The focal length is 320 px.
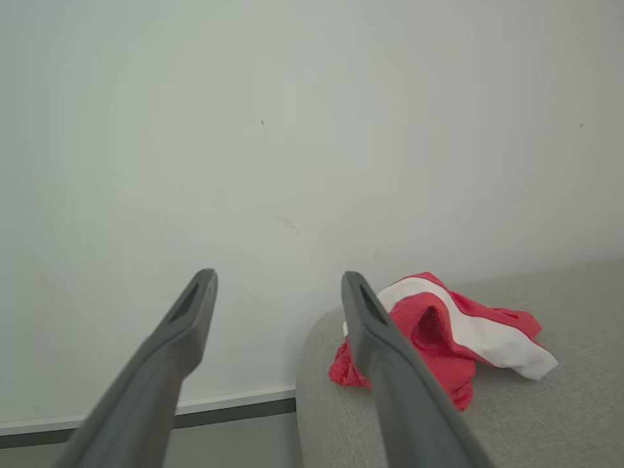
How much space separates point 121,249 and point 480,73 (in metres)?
0.650

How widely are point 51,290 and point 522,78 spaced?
87.1 cm

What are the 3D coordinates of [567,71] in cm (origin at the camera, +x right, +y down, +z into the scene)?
(41.2, -26.3, 55.0)

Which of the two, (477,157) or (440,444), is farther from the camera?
(477,157)

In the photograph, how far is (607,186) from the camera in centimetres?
63.3

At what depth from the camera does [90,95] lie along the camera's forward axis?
442 mm

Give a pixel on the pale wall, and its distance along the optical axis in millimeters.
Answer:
[129, 130], 465 millimeters

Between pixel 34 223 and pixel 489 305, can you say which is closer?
pixel 489 305

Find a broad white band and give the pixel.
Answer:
[489, 339]

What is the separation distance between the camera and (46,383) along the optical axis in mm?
556

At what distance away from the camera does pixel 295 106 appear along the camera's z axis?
50.0 centimetres

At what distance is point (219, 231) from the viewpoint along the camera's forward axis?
0.536 metres

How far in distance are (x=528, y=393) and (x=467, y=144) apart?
0.416 metres

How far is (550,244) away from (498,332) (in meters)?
0.498

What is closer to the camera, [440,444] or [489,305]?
[440,444]

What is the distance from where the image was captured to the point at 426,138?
551mm

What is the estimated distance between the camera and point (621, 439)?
0.222m

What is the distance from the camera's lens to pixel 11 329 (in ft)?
1.683

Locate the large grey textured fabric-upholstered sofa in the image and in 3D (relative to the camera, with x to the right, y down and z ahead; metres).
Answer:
(615, 402), at (0.243, 0.134, 0.250)

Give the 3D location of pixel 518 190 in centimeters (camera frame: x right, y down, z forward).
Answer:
(37.0, -7.7, 60.6)
